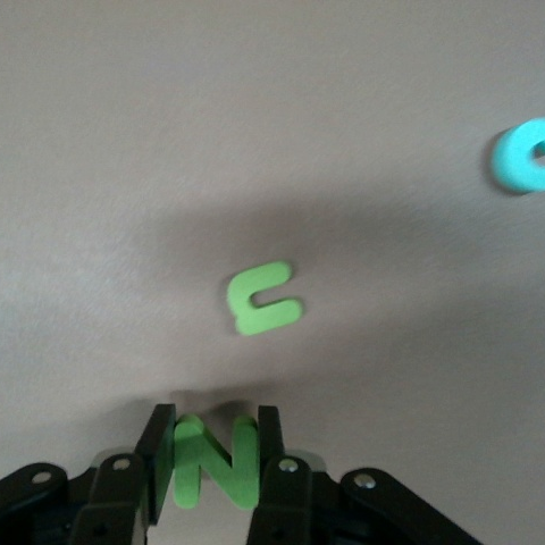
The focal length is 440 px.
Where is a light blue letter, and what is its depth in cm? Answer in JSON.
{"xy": [528, 157], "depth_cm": 15.4}
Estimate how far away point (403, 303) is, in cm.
16.5
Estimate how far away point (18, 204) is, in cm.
16.3
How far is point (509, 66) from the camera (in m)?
0.159
